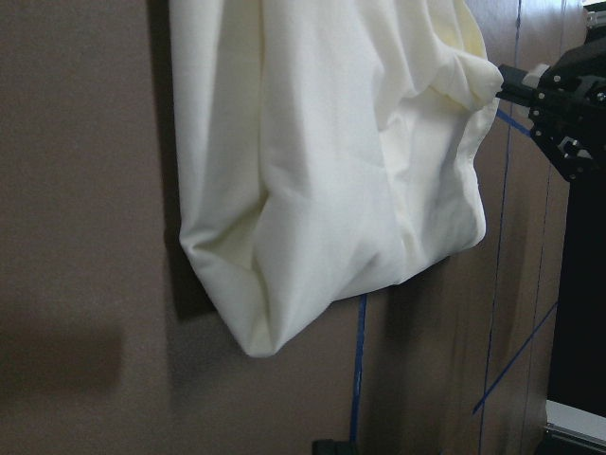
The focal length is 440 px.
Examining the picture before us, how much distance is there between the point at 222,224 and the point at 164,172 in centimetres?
3.5

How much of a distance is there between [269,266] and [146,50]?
0.303 ft

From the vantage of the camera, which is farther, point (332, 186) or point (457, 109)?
point (457, 109)

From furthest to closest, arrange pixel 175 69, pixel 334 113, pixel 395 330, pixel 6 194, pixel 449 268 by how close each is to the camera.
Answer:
pixel 449 268 → pixel 395 330 → pixel 334 113 → pixel 175 69 → pixel 6 194

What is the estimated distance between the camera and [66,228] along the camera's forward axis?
142mm

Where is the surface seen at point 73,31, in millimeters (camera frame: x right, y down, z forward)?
(-72, -62, 138)

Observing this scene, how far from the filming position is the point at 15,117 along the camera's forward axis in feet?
0.42

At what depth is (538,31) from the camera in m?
0.71

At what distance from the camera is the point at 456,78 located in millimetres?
328

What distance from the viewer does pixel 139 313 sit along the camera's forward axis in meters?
0.17

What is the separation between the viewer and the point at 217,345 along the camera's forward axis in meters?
0.20

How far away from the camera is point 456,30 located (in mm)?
325

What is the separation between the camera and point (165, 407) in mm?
181

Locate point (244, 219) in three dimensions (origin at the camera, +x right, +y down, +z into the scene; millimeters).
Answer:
(-27, -5, 201)

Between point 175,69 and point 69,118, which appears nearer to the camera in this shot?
point 69,118

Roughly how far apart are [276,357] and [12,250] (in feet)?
0.47

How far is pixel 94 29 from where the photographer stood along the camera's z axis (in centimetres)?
14.3

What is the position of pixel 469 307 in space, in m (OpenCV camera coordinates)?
(0.199, 0.093, 0.529)

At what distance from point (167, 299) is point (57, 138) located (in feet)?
0.24

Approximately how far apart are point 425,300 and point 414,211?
10.3 cm

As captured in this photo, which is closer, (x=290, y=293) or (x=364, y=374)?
(x=290, y=293)

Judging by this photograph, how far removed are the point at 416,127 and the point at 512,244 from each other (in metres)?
0.44

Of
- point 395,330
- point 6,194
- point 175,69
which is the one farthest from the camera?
point 395,330
